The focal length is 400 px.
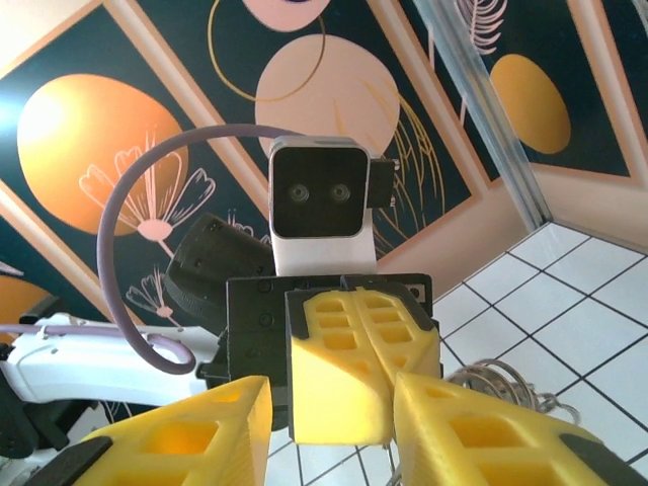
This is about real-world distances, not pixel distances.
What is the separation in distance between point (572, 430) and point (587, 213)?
2.411 feet

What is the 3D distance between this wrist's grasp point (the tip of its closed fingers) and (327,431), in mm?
32

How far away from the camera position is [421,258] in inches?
31.61

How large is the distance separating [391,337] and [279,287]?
0.063 m

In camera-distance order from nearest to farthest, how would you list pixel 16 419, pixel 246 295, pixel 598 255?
pixel 246 295 < pixel 16 419 < pixel 598 255

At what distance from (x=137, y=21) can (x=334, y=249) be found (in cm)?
61.7

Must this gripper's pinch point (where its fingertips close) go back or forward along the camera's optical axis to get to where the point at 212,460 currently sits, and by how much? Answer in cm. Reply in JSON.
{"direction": "back", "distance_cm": 3.5}

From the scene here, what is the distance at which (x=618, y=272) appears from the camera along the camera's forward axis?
22.30 inches

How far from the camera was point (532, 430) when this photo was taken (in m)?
0.064

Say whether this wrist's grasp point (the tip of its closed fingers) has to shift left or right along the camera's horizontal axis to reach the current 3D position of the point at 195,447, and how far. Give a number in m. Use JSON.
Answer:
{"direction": "left", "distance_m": 0.025}

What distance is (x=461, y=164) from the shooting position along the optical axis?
758mm

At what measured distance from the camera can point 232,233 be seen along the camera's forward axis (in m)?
0.264

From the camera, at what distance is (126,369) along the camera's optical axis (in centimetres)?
30.4

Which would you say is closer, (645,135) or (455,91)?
(645,135)

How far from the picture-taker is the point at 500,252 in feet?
2.700

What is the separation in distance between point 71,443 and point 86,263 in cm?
39.6

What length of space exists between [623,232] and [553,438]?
2.327ft

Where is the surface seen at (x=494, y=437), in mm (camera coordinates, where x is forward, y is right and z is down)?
(71, 31, 34)

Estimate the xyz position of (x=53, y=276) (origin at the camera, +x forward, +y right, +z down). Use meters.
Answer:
(0.703, -0.480, 0.053)

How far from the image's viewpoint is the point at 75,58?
1.994ft

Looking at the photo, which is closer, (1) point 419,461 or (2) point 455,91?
(1) point 419,461

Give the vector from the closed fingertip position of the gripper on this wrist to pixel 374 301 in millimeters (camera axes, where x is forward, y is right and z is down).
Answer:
(66, 18, -13)

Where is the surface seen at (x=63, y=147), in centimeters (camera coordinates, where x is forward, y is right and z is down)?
(64.3, -42.2, -16.2)

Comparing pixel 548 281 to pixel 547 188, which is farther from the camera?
pixel 547 188

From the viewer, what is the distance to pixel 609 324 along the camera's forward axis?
51.2cm

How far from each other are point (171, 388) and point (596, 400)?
1.481 feet

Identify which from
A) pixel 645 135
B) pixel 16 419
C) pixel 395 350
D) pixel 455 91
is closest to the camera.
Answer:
pixel 395 350
